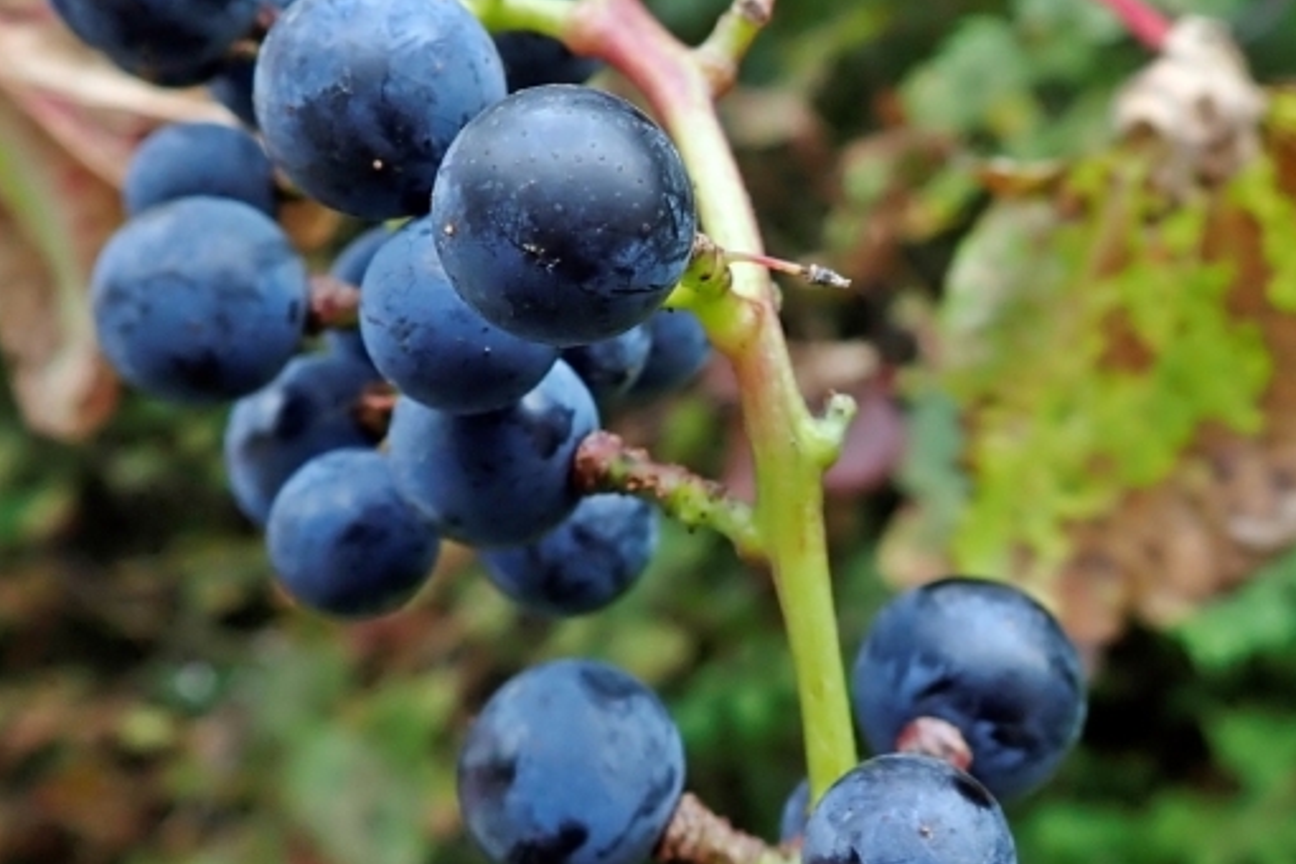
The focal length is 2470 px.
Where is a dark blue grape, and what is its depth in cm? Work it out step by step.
Pixel: (565, 214)
Endpoints: (451, 148), (677, 283)
Size in pixels = √((677 − 451)² + (283 − 148)²) = 263 px
Physical size ≈ 1.3 cm
Depth = focal length × physical size ÷ size in pixels = 2470 × 1.3 ÷ 263 = 12.2 cm
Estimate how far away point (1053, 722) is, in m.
0.148
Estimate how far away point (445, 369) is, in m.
0.135
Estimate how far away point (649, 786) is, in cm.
14.5
